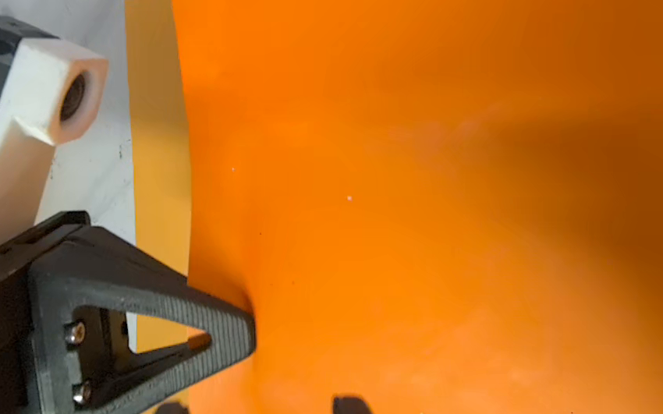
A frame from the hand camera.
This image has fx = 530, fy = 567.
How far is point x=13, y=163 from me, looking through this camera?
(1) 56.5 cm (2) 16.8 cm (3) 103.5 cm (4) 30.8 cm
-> 2
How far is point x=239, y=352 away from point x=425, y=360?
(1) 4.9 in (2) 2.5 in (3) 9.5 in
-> 2
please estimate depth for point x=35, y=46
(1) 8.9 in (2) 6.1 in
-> 2
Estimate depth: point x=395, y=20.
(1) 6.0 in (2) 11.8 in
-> 1
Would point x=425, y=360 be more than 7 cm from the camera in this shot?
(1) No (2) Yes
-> 2
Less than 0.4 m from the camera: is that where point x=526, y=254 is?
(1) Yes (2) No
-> 1
